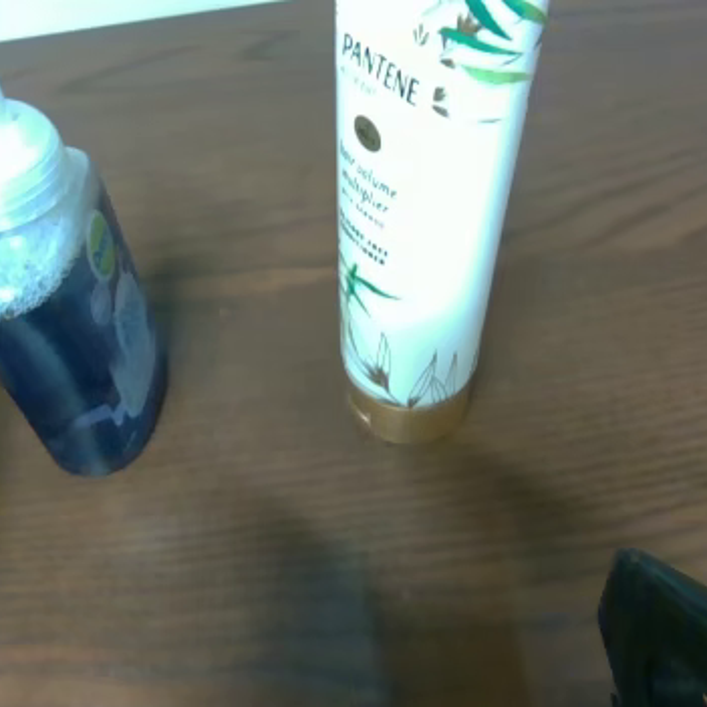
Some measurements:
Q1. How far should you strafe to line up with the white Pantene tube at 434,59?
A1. Right by 3.3 centimetres.

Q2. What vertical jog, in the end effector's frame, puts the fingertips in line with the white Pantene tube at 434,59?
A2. Up by 7.2 centimetres.

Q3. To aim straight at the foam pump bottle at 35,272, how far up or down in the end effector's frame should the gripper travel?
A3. Up by 1.5 centimetres.

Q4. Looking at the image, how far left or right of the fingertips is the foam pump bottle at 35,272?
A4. Left by 7.1 centimetres.

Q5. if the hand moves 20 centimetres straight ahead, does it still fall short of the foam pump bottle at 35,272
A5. No.

